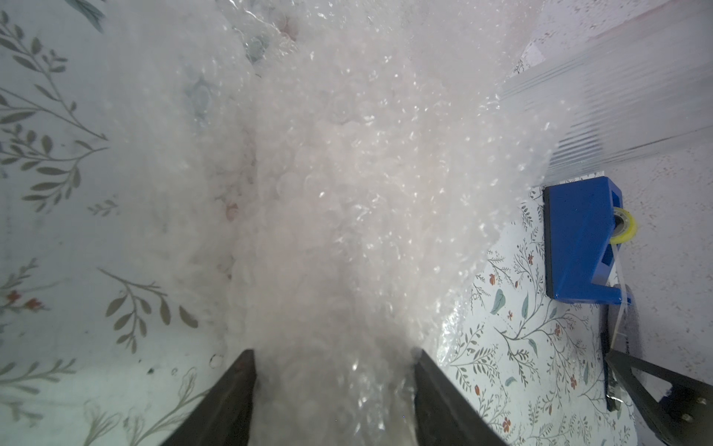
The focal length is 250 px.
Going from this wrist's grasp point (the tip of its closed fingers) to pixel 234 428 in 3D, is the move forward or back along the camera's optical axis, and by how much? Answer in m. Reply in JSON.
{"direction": "back", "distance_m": 0.021}

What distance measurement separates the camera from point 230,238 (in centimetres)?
13.7

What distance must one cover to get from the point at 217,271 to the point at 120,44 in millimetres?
116

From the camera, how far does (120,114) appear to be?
0.120 m

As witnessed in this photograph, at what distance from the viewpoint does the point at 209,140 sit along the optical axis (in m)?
0.137

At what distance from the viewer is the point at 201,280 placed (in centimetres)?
12.8

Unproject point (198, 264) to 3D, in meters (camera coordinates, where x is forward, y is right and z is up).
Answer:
(0.128, -0.074, -0.021)

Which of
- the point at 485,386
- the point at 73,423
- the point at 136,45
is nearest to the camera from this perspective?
the point at 73,423

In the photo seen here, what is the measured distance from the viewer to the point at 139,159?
0.122 m

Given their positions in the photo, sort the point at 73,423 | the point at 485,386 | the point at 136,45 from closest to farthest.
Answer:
the point at 73,423
the point at 136,45
the point at 485,386

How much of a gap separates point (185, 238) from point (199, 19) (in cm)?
11.7

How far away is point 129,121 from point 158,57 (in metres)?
0.036

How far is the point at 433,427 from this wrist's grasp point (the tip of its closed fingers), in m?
0.035

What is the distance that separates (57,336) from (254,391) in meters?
0.088

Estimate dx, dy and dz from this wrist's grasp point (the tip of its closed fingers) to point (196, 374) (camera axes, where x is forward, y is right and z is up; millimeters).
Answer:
(27, -71, -20)

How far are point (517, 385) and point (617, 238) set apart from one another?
0.684 feet

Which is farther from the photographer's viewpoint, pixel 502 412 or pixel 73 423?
pixel 502 412

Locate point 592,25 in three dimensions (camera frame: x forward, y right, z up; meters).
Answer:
(0.379, 0.383, 0.279)

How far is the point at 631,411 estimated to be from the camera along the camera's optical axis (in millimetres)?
430

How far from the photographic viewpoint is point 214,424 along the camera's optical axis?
0.064m

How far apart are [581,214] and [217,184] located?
426mm

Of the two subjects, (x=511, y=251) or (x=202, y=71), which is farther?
(x=511, y=251)

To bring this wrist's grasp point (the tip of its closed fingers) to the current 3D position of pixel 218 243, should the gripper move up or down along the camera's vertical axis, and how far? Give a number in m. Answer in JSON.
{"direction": "up", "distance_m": 0.039}

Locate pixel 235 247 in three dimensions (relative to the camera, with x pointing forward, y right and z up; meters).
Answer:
(0.138, -0.059, -0.014)

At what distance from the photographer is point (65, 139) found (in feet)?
0.360

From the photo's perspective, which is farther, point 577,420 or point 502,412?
point 577,420

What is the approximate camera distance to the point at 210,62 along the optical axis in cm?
14.2
